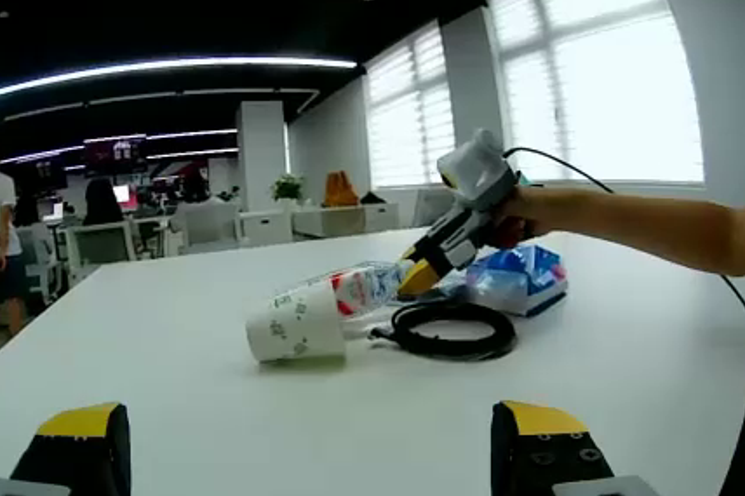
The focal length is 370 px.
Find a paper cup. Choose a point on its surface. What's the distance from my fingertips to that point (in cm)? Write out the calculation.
Where the fingertips would meet: at (317, 373), depth ~ 12.4 cm
Paper cup: at (296, 326), depth ~ 32.0 cm
Ahead = object depth - fingertip depth = 32.0 - 12.4 = 19.6 cm
Right of the fingertips ~ -2.2 cm
Down from the fingertips ~ 3.4 cm
Straight-line distance = sqrt(ahead**2 + right**2 + down**2) = sqrt(19.6**2 + (-2.2)**2 + 3.4**2) = 20.0 cm
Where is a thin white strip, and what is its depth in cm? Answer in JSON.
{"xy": [211, 60], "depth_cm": 423.2}
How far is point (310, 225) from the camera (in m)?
3.65
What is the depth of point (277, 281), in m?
0.66
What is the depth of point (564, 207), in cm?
35.2
